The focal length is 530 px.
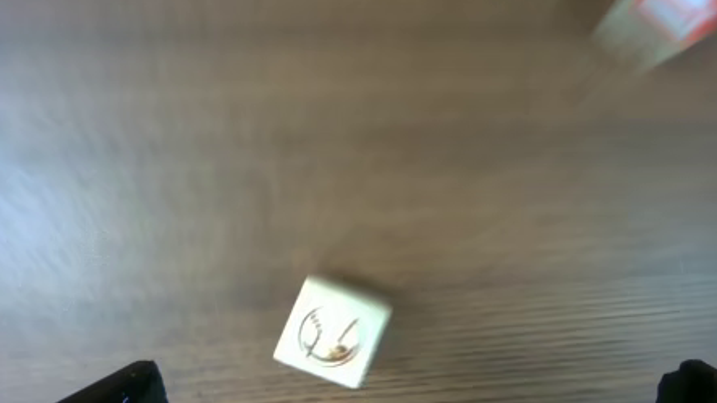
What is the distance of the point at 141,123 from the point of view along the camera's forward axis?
20.6 cm

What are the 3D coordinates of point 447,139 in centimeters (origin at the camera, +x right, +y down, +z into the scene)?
(3.6, -2.4, 20.7)

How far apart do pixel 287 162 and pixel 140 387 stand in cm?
12.2

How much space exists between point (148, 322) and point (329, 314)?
0.066 meters

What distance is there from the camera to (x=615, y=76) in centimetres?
20.9

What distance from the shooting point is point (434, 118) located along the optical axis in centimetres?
20.7

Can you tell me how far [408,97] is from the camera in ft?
0.681

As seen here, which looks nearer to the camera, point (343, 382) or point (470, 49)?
point (343, 382)

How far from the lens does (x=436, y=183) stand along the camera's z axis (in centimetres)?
20.6

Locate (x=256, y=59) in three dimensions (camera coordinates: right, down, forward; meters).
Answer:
(-0.038, -0.055, 0.208)

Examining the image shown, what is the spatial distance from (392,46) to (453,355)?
0.124 metres

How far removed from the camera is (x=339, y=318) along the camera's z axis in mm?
194

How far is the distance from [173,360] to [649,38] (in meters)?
0.223

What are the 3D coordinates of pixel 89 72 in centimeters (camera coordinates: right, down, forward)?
(-9.8, -4.8, 20.7)

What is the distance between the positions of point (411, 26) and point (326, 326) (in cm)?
12.1

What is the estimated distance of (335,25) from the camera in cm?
20.9

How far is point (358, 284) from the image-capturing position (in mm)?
203

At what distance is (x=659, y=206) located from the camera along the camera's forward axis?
0.206 m

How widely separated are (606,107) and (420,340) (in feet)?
0.402
